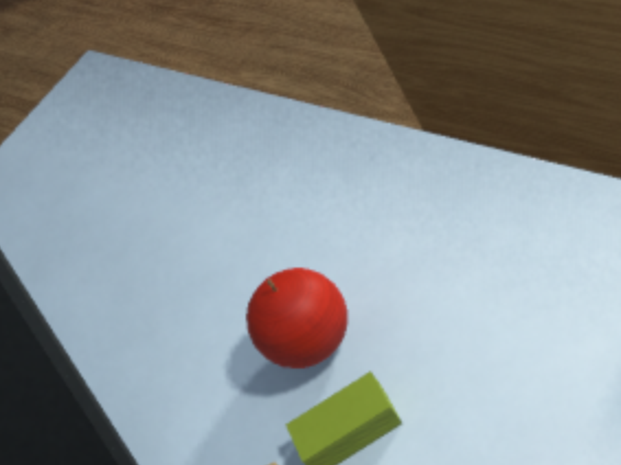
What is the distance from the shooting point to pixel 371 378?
0.810m

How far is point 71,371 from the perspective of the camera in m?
0.842

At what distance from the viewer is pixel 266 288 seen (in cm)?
84.7

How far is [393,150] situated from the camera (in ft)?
3.219
